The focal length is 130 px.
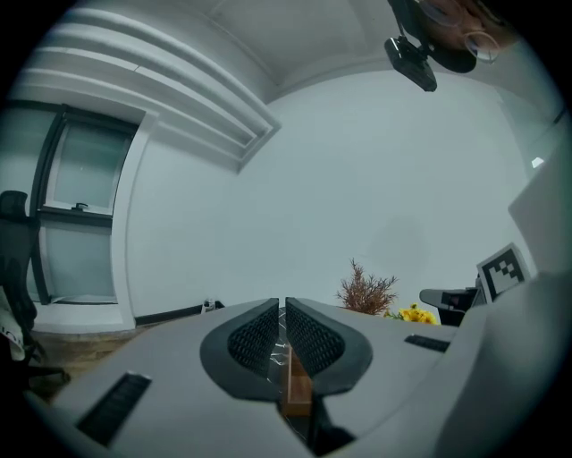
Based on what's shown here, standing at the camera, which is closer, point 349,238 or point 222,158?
point 349,238

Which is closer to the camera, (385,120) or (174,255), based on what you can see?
(385,120)

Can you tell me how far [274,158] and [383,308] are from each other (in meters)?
1.214

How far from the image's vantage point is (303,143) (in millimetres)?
925

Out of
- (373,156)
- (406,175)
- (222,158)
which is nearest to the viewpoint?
(406,175)

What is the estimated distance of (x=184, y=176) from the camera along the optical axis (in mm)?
967

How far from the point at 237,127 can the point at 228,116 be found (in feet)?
0.487

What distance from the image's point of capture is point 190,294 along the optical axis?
1.131m

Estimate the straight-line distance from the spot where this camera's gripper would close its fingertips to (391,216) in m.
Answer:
0.729

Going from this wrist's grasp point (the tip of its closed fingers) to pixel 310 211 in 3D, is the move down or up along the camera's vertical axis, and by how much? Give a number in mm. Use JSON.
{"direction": "up", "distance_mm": 174}

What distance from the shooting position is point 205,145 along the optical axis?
1039 millimetres

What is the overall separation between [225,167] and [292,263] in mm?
1158

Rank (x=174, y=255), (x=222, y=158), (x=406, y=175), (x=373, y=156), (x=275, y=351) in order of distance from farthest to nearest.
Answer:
(x=222, y=158), (x=174, y=255), (x=373, y=156), (x=406, y=175), (x=275, y=351)

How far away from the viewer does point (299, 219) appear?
891mm

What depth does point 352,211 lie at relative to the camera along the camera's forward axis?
27.82 inches

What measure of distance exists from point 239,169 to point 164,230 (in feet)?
3.114

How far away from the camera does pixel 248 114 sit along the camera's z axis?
37.80 inches

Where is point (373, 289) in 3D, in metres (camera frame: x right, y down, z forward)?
(0.305, 0.207, 0.404)

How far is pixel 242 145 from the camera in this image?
1.337 meters

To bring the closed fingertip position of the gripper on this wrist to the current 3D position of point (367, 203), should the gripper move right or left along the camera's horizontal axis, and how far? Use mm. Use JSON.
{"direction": "right", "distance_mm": 436}

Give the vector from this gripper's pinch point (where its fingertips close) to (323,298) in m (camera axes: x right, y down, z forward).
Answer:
(0.221, 0.357, 0.639)

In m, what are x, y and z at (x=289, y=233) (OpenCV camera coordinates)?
(0.022, 0.025, 0.929)

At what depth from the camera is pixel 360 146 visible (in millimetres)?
689

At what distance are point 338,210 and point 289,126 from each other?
88.9 centimetres

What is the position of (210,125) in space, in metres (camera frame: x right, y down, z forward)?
(-0.726, -1.009, 1.007)

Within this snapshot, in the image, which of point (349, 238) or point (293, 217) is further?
point (293, 217)

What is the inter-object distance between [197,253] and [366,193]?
1.456m
